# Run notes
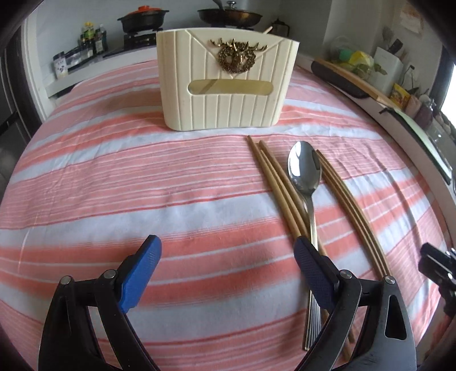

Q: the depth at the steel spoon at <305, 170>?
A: 6.6 inches.
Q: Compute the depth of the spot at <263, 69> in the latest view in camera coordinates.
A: 6.2 inches.
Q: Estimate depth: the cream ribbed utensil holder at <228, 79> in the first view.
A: 6.4 inches.
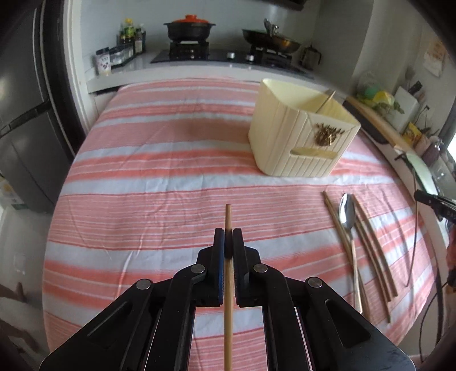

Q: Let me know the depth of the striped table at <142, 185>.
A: 9.3 inches.
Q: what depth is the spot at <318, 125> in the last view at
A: 8.0 inches.
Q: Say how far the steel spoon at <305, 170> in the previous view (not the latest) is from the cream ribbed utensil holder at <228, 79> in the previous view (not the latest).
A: 4.9 inches.
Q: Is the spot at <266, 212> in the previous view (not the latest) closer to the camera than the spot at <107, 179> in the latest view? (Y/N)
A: Y.
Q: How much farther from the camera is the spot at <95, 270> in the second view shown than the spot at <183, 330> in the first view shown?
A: 2.6 inches.
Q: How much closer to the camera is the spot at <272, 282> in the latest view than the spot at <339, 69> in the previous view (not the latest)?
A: 13.1 inches.
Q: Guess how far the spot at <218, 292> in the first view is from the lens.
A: 4.2 inches.
